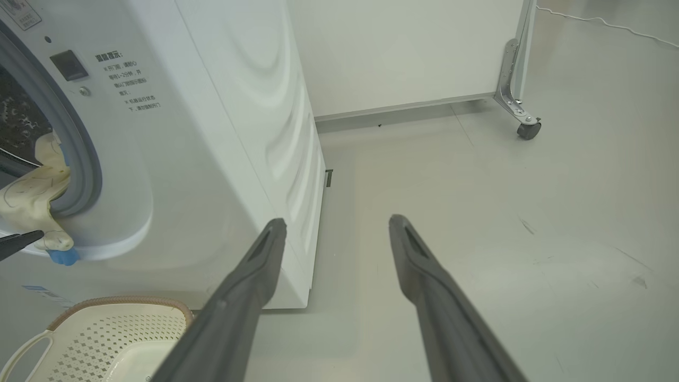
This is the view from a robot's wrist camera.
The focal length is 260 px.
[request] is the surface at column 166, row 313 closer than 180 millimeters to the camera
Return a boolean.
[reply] false
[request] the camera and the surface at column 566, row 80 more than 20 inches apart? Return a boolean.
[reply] true
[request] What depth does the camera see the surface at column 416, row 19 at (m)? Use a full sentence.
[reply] The camera sees the surface at column 416, row 19 at a depth of 0.704 meters.
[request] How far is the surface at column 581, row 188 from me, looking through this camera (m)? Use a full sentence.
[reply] The camera is separated from the surface at column 581, row 188 by 0.599 meters.
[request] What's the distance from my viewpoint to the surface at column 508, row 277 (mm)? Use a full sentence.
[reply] Along the camera's viewing axis, the surface at column 508, row 277 is 481 millimeters out.
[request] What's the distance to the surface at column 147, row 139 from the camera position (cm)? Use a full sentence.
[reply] In camera coordinates, the surface at column 147, row 139 has a depth of 24.6 centimeters.
